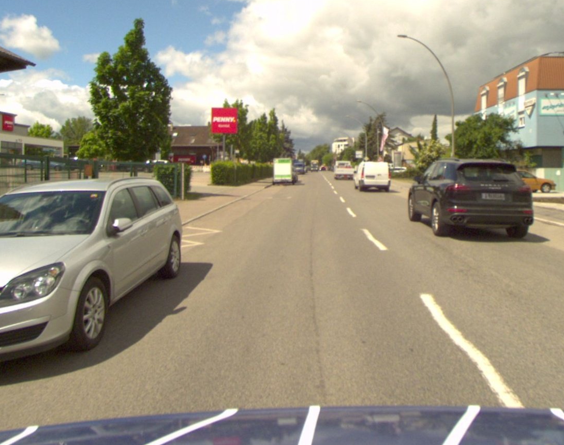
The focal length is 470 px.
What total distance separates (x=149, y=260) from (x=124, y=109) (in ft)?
60.8

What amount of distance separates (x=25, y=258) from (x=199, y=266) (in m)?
4.29

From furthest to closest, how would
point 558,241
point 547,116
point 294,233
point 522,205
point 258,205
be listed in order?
point 547,116 → point 258,205 → point 294,233 → point 558,241 → point 522,205

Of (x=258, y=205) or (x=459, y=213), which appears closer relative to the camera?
(x=459, y=213)

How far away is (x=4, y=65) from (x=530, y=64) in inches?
1583

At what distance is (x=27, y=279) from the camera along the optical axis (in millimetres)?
4057

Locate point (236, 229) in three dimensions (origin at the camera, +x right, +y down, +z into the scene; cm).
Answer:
(-122, 14, 1349)

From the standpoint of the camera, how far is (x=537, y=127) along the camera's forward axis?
37837 millimetres

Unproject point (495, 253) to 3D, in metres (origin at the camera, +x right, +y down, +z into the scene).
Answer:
(3.98, 0.56, 8.53)

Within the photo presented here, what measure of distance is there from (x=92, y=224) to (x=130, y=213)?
16.9 inches

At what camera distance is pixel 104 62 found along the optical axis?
22718mm

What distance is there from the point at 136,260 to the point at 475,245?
671cm

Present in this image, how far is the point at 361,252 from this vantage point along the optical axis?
879cm

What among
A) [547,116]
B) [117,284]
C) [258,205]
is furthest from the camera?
[547,116]

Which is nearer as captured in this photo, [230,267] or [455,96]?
[230,267]

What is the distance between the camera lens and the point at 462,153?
153 ft

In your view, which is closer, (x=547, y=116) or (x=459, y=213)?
(x=459, y=213)

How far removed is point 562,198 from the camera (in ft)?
74.8

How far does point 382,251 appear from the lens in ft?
29.0

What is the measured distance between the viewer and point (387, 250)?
29.3ft

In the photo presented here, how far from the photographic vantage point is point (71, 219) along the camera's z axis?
6.63 m

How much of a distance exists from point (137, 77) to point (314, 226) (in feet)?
48.2

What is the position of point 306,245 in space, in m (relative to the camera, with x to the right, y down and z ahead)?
(0.57, 0.46, 10.31)
